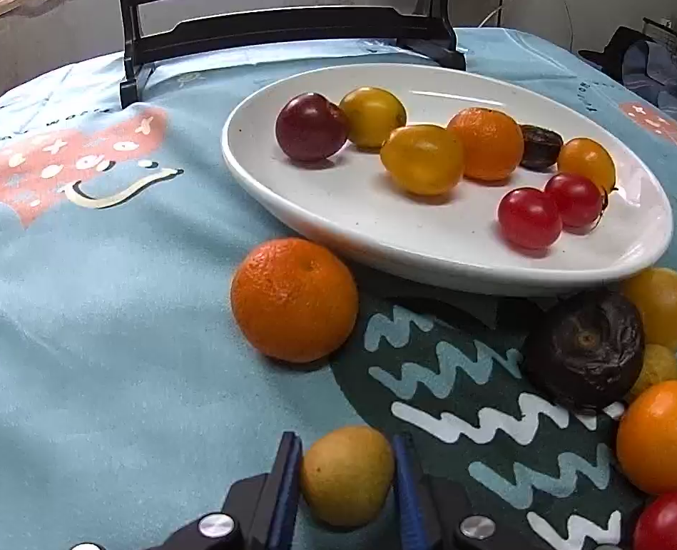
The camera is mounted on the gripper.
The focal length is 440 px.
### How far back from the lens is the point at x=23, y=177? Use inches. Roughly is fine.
It's about 10 in away.

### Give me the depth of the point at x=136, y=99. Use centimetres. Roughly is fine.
Around 36 cm.

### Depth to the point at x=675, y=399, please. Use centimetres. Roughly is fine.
Maybe 10 cm.

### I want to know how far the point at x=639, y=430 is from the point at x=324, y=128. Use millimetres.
Roughly 199 mm in a straight line.

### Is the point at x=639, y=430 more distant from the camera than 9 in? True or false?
False.

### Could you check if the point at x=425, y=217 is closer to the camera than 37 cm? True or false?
True.

